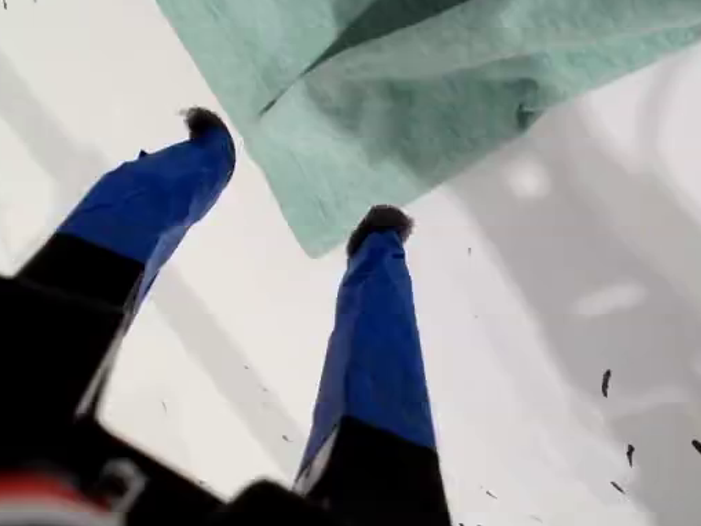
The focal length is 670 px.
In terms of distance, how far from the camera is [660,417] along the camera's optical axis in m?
0.229

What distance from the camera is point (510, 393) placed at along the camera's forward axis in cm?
25.5

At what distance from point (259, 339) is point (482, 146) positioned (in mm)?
145

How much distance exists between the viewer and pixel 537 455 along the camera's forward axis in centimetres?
26.1

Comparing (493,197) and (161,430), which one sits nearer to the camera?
(493,197)

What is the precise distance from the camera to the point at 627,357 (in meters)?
0.225

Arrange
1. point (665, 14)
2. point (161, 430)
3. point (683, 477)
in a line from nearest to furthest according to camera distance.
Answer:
point (665, 14), point (683, 477), point (161, 430)

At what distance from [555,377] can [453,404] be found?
45 millimetres

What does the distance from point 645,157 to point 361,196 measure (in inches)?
3.79

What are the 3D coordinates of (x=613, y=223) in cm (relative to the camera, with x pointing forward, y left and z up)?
(20.7, -8.0, 1.2)

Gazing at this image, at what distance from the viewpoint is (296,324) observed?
294 millimetres

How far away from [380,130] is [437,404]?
11.5 cm

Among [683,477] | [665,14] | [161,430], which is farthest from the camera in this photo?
[161,430]

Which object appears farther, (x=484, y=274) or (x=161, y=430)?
(x=161, y=430)

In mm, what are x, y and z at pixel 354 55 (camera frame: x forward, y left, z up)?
(223, -1, 68)

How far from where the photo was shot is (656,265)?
0.679 ft

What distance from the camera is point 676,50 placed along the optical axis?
0.179 metres

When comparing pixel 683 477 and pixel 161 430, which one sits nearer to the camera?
pixel 683 477

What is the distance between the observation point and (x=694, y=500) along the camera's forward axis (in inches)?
9.35

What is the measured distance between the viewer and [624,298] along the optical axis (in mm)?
217

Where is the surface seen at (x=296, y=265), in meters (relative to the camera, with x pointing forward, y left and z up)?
(0.278, 0.022, -0.001)

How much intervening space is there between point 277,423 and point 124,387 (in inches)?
4.18
